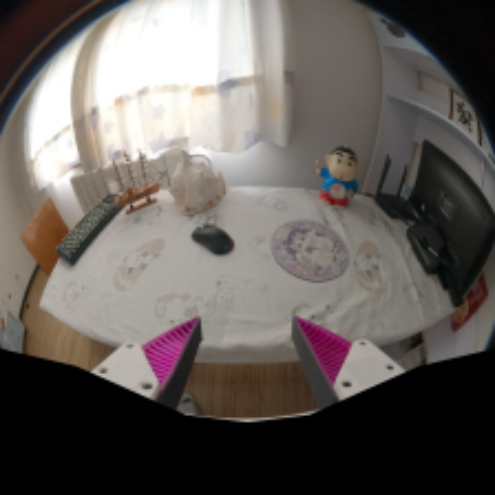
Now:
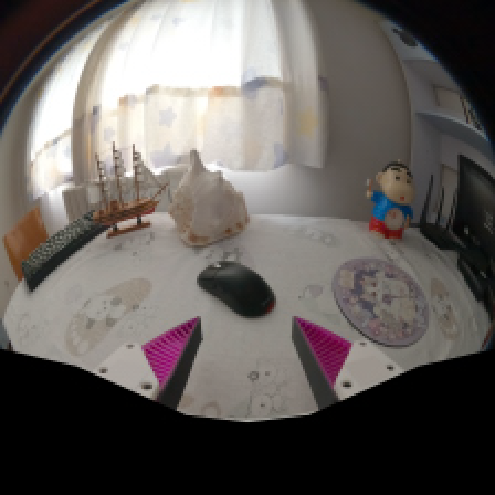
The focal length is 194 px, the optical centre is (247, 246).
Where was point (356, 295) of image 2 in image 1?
[286, 244]
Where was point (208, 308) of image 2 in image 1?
[197, 251]
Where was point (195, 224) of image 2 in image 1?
[188, 201]
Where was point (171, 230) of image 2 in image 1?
[172, 204]
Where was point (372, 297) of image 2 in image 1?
[297, 247]
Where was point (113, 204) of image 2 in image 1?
[129, 191]
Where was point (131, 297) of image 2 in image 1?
[154, 250]
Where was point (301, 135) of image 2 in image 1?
[270, 120]
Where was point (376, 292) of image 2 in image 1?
[302, 244]
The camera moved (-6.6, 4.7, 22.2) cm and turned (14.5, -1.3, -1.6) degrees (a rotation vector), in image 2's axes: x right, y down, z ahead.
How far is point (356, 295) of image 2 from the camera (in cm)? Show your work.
Same point in image 1: (286, 244)
Lens distortion: too large to triangulate
Depth by eye ≈ 27.8 cm
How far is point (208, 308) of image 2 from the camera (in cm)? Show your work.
Same point in image 1: (197, 251)
Lens distortion: small
Corrected for the turn = (197, 251) rotated by (-14.5, 1.3, 1.6) degrees = (199, 300)
Disparity in x = 199 - 208 = -9 px, too small to triangulate
Depth by eye ≈ 25.8 cm
